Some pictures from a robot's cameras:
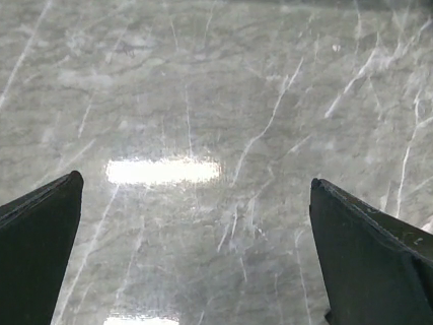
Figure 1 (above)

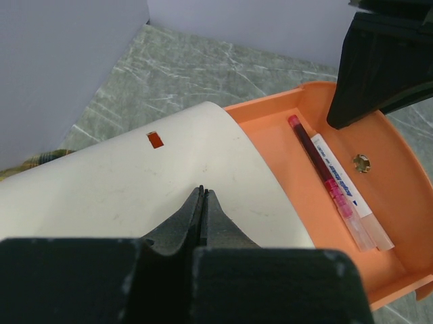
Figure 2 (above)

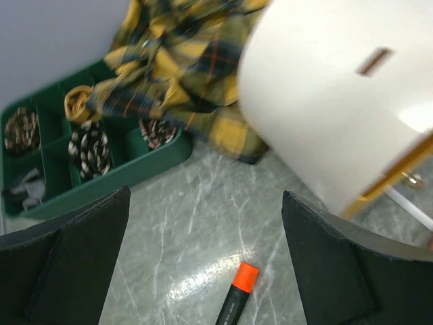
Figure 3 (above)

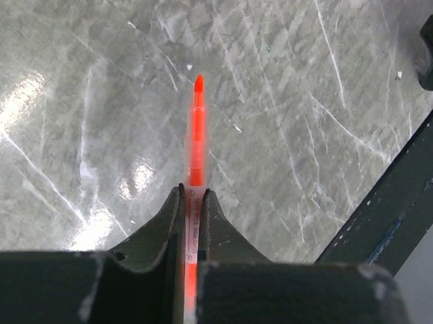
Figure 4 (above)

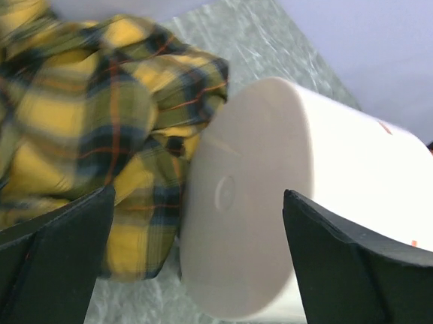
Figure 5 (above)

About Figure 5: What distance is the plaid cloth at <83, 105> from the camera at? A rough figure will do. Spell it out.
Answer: thirty centimetres
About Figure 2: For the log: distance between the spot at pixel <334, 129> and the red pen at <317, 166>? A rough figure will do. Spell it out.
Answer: four centimetres
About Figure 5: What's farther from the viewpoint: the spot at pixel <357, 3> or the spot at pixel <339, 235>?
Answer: the spot at pixel <357, 3>
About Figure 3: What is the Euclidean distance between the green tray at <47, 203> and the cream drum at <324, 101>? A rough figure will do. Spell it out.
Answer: thirty-nine centimetres
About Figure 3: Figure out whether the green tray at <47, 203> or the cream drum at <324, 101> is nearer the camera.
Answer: the cream drum
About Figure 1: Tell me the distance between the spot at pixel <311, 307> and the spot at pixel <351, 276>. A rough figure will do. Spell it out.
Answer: twenty-five centimetres
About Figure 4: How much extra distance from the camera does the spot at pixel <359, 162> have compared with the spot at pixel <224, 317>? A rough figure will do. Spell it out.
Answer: thirty-four centimetres
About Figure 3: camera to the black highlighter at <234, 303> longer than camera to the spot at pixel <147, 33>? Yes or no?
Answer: no
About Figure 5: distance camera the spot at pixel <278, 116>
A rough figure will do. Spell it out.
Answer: twenty-four centimetres
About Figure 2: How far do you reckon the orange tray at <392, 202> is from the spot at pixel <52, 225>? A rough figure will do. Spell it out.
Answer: twenty-three centimetres
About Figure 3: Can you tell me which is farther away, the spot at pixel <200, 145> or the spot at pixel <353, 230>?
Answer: the spot at pixel <200, 145>
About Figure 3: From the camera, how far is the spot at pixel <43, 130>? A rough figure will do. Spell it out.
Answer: forty-eight centimetres
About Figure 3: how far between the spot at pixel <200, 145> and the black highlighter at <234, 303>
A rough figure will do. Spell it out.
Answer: twenty-five centimetres
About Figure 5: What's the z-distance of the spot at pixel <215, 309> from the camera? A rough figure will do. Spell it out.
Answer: twenty-six centimetres
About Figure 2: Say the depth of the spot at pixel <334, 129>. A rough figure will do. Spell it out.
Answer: twenty-four centimetres
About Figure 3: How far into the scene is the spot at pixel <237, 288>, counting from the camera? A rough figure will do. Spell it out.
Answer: thirty-five centimetres
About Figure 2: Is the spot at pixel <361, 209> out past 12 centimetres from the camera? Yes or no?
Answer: yes
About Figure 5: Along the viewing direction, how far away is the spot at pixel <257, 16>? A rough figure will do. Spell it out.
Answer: sixty-six centimetres
